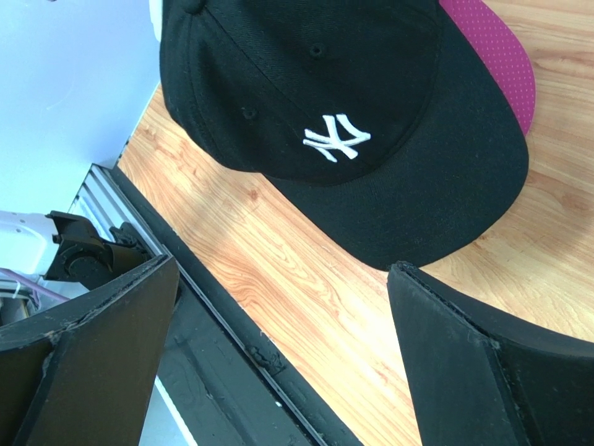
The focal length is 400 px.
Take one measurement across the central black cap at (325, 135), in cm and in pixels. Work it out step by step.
True size ≈ 20.8 cm
Edges: (189, 135), (526, 135)
Size in the image = 526 - 189 = 337 px
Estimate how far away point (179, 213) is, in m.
0.593
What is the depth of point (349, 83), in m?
0.216
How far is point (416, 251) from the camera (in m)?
0.269
